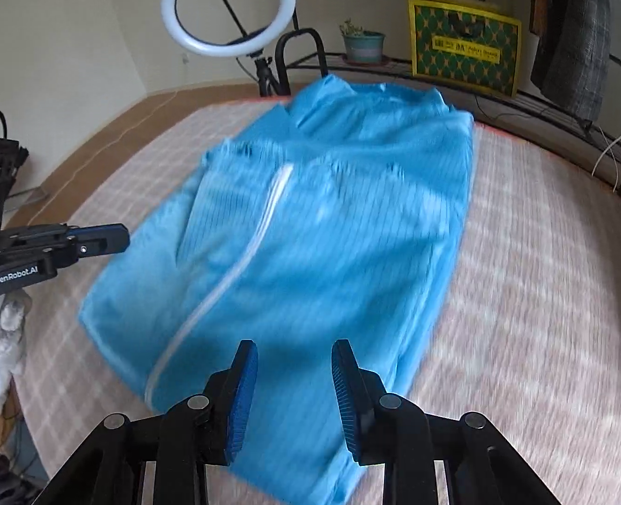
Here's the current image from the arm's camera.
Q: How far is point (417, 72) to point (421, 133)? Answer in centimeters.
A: 65.3 cm
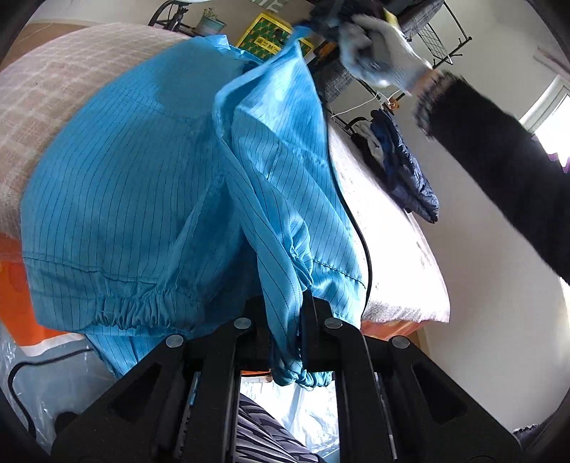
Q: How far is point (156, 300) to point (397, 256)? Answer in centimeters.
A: 33.8 cm
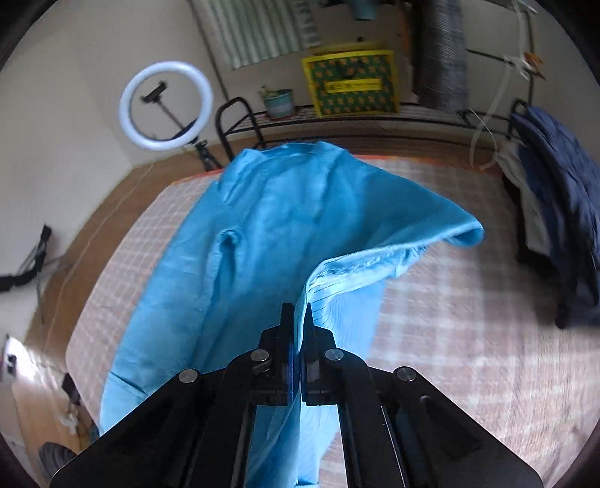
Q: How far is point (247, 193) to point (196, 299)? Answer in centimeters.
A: 20.3 cm
